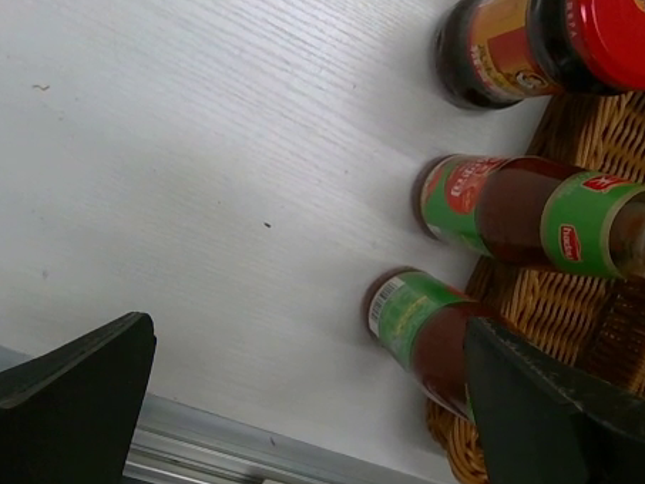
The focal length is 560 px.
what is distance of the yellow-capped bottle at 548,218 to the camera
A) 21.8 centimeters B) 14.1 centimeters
A
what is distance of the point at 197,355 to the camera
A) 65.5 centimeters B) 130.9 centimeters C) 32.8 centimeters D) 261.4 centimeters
C
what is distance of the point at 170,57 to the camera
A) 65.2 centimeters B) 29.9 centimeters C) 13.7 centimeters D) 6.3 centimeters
B
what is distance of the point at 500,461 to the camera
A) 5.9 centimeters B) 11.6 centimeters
B
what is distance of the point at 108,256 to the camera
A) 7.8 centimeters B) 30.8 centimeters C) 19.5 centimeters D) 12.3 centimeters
B
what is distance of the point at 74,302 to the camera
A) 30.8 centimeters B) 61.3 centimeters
A
